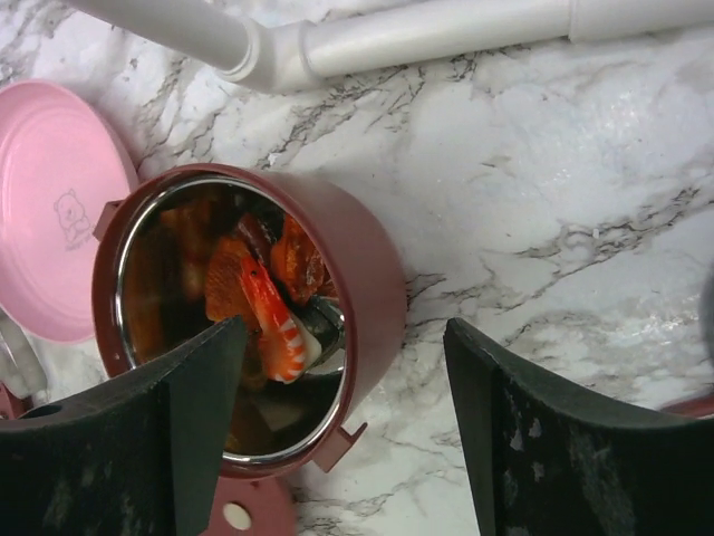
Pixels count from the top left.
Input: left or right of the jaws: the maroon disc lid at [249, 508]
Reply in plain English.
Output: Left, judging by the image.
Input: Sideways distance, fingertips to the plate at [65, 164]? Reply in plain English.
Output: Probably 22.9cm left.
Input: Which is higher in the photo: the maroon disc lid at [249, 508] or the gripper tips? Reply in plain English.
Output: The gripper tips are higher in the photo.
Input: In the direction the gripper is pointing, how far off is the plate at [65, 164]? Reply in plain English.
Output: I'd say 20.7cm.
